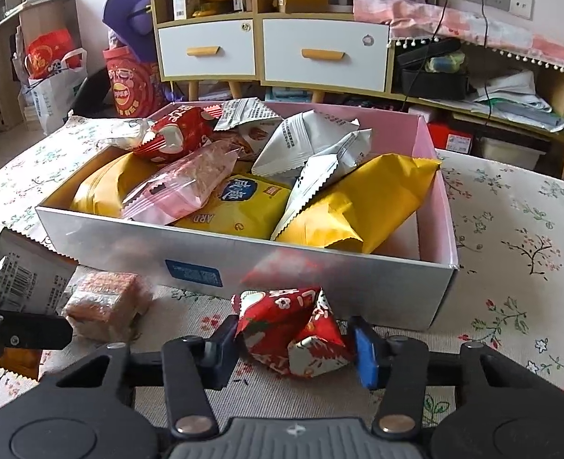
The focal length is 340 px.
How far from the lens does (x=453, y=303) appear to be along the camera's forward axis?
0.582ft

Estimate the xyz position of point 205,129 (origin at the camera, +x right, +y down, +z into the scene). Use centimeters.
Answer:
(-5.3, -7.0, 23.0)

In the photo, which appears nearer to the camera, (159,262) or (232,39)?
(159,262)

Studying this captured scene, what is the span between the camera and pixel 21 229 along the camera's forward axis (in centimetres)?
25.5

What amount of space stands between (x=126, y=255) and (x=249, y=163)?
0.124 meters

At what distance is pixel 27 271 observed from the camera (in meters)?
0.137

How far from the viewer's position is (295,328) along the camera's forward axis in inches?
4.87

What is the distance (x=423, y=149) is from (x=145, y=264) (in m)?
0.214

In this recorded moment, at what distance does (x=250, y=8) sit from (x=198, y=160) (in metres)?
1.052

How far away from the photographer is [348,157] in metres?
0.192

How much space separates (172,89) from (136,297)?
47.88 inches

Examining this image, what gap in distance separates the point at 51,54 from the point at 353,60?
1334 mm

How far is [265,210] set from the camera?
208 millimetres

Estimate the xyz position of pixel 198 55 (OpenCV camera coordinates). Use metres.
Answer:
(-0.278, -0.570, 1.007)

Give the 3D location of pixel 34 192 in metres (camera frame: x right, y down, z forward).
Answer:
(-0.274, -0.044, 0.308)

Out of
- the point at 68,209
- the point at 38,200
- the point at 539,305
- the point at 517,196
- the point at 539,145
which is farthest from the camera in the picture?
the point at 539,145

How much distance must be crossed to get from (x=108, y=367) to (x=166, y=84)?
1.369 m

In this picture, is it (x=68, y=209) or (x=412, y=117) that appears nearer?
(x=68, y=209)

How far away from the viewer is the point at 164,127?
21.2cm

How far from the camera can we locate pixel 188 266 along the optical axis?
0.172 metres

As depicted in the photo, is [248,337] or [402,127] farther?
[402,127]

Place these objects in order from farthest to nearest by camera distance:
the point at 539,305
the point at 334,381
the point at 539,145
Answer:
the point at 539,145 → the point at 539,305 → the point at 334,381

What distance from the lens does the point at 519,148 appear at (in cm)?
83.7
